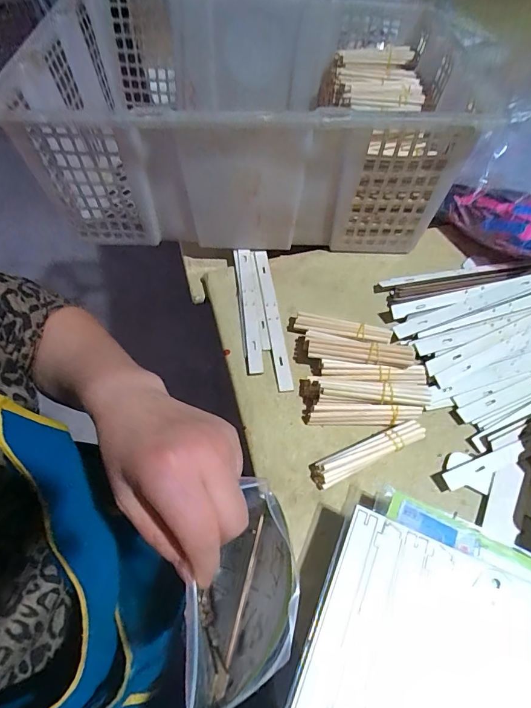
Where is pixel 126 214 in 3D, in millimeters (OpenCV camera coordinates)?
(-159, -158, 458)

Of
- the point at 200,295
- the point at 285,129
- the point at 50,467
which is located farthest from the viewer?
the point at 200,295

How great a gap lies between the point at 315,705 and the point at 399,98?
0.60 m

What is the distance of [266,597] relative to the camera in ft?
0.92

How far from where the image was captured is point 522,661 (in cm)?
26.1

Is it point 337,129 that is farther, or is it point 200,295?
point 200,295

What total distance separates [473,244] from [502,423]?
23.3 cm

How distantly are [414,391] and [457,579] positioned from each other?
16.7 cm

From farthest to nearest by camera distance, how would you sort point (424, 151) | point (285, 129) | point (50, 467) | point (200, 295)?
point (200, 295) → point (424, 151) → point (285, 129) → point (50, 467)

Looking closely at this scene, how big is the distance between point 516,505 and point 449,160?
332mm

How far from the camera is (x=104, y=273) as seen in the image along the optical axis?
519 mm

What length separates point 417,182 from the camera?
436 mm

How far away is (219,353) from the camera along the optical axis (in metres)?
0.50

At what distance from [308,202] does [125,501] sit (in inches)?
13.85

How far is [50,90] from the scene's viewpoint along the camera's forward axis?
0.43 m

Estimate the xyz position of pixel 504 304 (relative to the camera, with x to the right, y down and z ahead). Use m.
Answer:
(0.256, -0.052, 0.445)

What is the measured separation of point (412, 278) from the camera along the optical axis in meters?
0.48

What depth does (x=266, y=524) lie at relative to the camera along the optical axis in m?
0.31

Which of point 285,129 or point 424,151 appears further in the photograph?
point 424,151

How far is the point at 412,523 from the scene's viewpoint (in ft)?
0.99

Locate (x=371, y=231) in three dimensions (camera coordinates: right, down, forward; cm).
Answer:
(12.5, -14.5, 49.0)

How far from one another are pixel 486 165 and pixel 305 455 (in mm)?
425

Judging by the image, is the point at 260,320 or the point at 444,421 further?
the point at 260,320
